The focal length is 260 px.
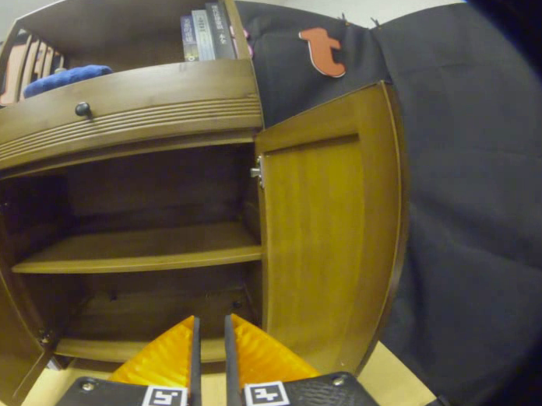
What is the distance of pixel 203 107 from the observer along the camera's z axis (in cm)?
34.7

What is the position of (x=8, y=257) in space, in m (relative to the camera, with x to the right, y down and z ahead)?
(-0.501, 0.119, 0.269)

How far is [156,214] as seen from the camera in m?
0.634

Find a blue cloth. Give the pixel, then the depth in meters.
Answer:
[65,77], 0.283 meters

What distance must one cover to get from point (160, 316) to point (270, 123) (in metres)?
0.795

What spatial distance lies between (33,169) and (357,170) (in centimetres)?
47.1

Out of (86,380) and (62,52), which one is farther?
(62,52)

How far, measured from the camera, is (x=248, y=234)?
21.69 inches

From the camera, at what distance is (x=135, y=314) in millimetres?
568

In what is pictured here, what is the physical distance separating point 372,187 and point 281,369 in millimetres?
139

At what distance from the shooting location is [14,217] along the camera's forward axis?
1.018 ft

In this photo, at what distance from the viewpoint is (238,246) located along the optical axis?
475mm

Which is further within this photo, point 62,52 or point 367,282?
point 62,52

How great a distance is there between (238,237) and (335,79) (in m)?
0.820

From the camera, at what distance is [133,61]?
1.873 feet

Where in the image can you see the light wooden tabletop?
[392, 380]

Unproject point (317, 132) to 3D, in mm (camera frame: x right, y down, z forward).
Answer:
(46, -73, 223)

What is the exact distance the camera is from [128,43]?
55.6cm

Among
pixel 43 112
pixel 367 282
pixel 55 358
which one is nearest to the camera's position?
pixel 367 282

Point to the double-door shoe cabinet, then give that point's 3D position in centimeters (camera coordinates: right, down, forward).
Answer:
[142, 186], at (-34.7, -5.6, 61.6)
